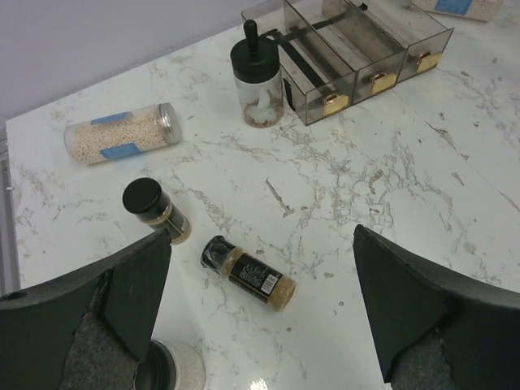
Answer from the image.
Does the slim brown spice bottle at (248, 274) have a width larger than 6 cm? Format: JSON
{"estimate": false}
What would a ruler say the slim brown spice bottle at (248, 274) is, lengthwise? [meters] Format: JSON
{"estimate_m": 0.107}
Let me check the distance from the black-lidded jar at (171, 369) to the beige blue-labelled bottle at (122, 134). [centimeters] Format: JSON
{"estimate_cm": 31.9}
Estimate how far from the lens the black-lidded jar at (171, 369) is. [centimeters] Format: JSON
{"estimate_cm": 25.4}
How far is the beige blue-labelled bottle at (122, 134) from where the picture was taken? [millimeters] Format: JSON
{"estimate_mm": 443}
